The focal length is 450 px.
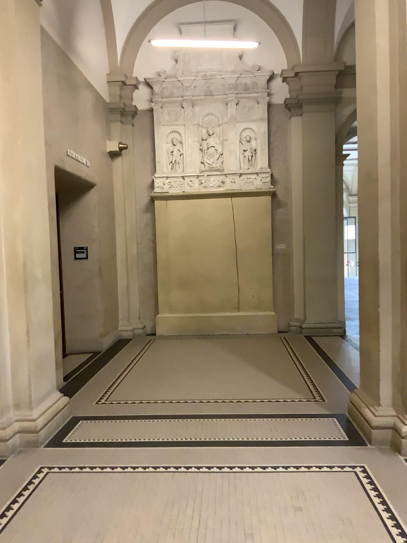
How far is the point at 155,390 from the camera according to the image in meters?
5.00

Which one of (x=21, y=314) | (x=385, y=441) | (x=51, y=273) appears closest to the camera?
(x=385, y=441)

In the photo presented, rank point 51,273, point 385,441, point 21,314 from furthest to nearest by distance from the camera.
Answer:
point 51,273 → point 21,314 → point 385,441

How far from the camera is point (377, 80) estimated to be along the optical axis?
357 cm

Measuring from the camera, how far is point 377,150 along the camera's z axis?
11.8ft

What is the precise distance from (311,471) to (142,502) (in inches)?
47.7

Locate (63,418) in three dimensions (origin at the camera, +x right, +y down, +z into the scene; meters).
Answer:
(-1.31, 1.43, 4.25)

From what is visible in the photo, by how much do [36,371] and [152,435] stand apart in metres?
1.19

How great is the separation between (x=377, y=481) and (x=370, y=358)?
1022 millimetres

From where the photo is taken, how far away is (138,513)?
278 cm

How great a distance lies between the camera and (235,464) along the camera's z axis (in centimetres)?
334

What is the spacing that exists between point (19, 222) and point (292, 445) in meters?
2.92

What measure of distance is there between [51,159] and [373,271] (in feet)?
10.2

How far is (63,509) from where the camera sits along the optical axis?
2832mm

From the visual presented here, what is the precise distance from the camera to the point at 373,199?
366 cm

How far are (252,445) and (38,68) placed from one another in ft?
12.6

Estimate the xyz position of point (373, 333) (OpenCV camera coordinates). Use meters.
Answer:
(1.42, 0.56, 3.74)

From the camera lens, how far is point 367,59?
3678mm

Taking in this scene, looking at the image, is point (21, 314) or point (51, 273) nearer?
point (21, 314)

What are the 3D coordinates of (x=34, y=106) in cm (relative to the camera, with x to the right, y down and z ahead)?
(-151, -142, 403)

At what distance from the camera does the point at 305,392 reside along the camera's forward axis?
4.80m
